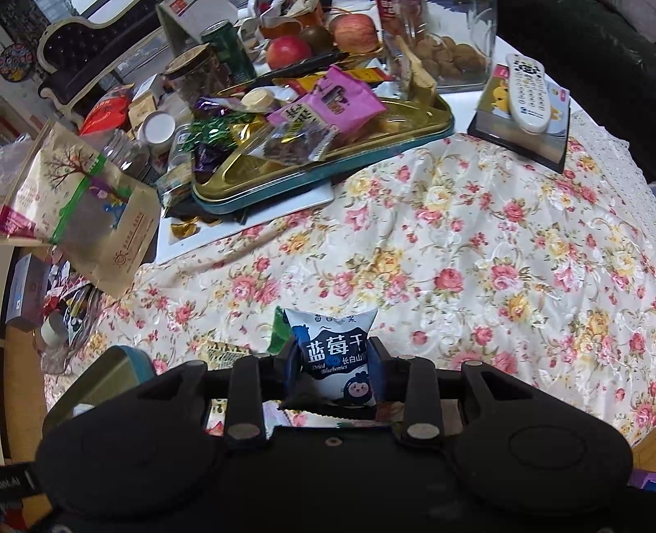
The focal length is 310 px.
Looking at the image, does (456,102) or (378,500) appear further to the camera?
(456,102)

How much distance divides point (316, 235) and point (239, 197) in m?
0.086

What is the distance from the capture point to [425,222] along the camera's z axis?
0.284 meters

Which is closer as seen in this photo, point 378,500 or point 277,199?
point 378,500

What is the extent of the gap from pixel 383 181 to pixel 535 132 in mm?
169

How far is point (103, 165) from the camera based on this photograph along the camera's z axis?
12.12 inches

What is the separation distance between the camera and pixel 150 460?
0.133ft

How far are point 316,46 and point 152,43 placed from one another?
2.407 meters

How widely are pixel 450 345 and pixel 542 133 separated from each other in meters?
0.250

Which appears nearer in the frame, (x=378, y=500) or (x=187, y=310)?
(x=378, y=500)

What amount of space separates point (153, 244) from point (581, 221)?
20.31 inches

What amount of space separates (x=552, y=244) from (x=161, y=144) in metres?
0.508

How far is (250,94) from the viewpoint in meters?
0.306

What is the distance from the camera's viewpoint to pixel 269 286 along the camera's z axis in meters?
0.298

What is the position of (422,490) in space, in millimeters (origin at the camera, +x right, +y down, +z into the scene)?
(15, 38, 41)

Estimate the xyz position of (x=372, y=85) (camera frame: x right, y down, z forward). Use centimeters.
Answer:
(4.6, -23.2, 33.4)

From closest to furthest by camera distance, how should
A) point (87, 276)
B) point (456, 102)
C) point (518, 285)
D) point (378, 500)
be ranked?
point (378, 500), point (518, 285), point (87, 276), point (456, 102)

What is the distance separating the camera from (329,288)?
28.4 centimetres

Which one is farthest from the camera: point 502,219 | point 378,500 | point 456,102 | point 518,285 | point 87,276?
point 456,102

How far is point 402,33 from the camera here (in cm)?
32.1

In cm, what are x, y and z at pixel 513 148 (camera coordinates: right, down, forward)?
(20.7, -14.1, 29.3)

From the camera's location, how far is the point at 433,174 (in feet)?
0.970

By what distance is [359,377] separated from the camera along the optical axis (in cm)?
12.6
